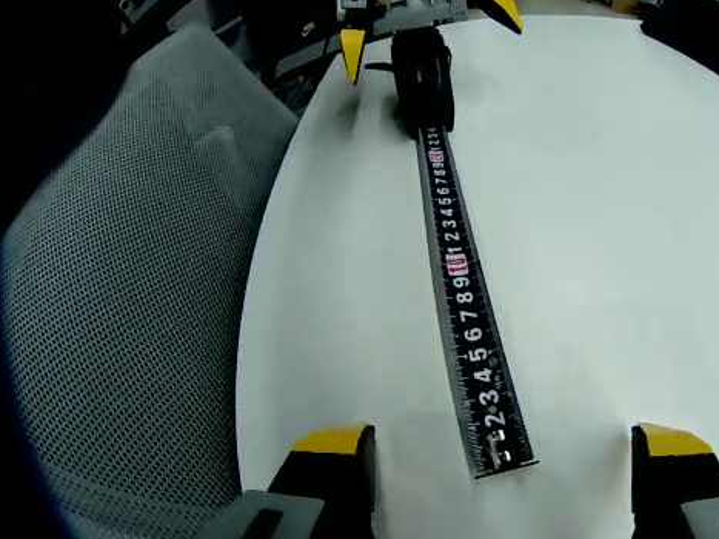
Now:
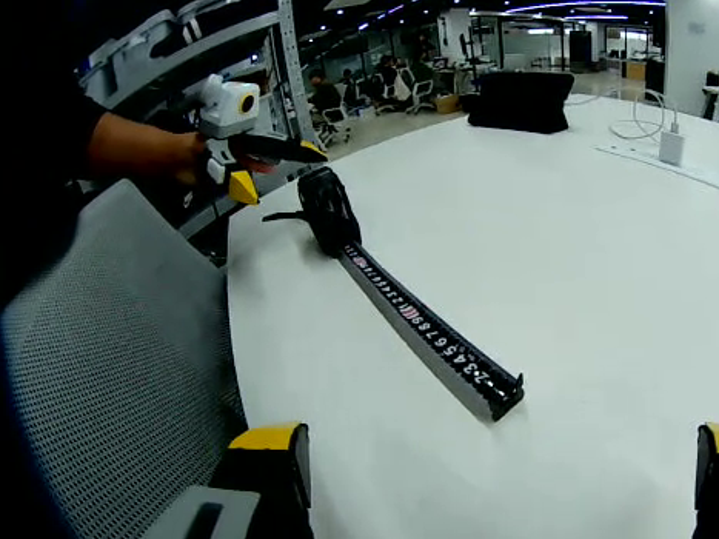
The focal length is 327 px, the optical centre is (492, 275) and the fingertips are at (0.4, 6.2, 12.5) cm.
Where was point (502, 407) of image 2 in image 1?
[499, 469]
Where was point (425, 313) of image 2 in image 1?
[476, 276]
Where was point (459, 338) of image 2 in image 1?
[497, 341]
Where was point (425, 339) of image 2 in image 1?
[455, 321]
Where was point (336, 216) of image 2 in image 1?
[427, 89]
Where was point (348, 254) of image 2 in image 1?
[427, 142]
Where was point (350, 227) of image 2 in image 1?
[443, 104]
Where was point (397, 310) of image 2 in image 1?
[444, 254]
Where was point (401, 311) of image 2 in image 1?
[447, 258]
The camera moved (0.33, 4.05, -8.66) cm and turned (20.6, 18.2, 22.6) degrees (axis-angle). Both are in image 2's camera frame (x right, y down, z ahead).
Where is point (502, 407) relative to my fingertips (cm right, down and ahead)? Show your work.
Same point in image 1: (499, 469)
Lens distortion: large, but it has little effect on this depth
With the camera's turn undone = (499, 469) rotated by (-20.6, -18.2, -22.6) degrees = (511, 678)
Disparity in y = 678 − 407 = 271 px
Pixels from centre = 678 − 275 = 403 px
Depth = (focal length × move down − pixels from centre × move ahead) / disparity = (327 × 4.05 − 403 × (-8.66)) / 271 = (1324.35 − (-3489.98)) / 271 = 4814.33 / 271 = 17.8 cm
Right of the camera ≈ 0.6 cm
Down from the camera ≈ 7.6 cm
From the fingertips = (right, down, depth) − fingertips = (0.6, 7.6, 17.8) − (0.4, 6.2, 12.5) = (0.2, 1.4, 5.3) cm
Between the fingers? no
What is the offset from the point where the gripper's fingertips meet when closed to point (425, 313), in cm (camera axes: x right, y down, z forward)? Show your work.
Same point in image 1: (476, 276)
Lens distortion: small
With the camera's turn undone = (476, 276) rotated by (-20.6, -18.2, -22.6) degrees = (390, 431)
Disparity in y = 431 − 313 = 118 px
Pixels from centre = 431 − 275 = 156 px
Depth = (focal length × move down − pixels from centre × move ahead) / disparity = (327 × 4.05 − 156 × (-8.66)) / 118 = (1324.35 − (-1350.96)) / 118 = 2675.31 / 118 = 22.7 cm
Right of the camera = (x − centre x) × depth / focal length = (425 − 492) × 22.7 / 327 = -4.7 cm
Down from the camera = (y − centre y) × depth / focal length = (313 − 275) × 22.7 / 327 = 2.6 cm
From the fingertips = (right, down, depth) − fingertips = (-4.7, 2.6, 22.7) − (0.4, 6.2, 12.5) = (-5.1, -3.6, 10.2) cm
Between the fingers? no
